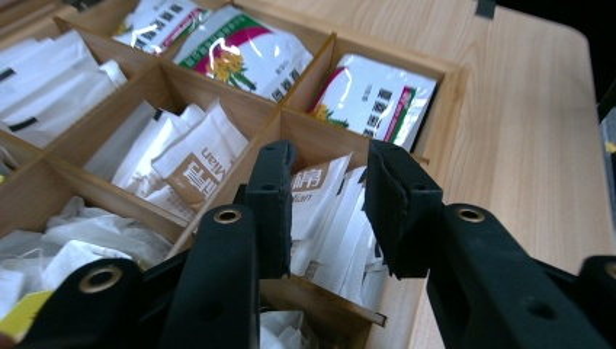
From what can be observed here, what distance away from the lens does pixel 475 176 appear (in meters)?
0.229

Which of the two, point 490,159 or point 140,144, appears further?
point 490,159

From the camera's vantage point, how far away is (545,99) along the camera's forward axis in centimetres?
28.8

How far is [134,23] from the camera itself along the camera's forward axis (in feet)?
0.605

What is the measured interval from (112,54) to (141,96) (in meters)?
0.037

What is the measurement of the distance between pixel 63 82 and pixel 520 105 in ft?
1.096

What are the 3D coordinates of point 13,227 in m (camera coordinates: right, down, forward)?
(-0.113, 0.020, 0.120)

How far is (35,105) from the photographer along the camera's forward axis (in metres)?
0.140

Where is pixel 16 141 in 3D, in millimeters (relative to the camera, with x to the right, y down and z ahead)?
(-117, -13, 125)

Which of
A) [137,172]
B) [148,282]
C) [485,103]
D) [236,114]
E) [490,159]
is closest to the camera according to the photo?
[148,282]

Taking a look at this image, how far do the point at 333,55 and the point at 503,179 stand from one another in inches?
6.03

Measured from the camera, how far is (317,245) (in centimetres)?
12.4

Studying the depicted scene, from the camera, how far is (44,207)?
12.9 cm

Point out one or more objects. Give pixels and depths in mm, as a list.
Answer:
- sachet (320,197): 137 mm

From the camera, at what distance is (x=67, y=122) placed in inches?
5.42

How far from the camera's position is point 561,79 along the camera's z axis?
0.309m

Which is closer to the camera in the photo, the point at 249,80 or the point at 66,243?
the point at 66,243

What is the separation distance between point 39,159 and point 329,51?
0.486 feet
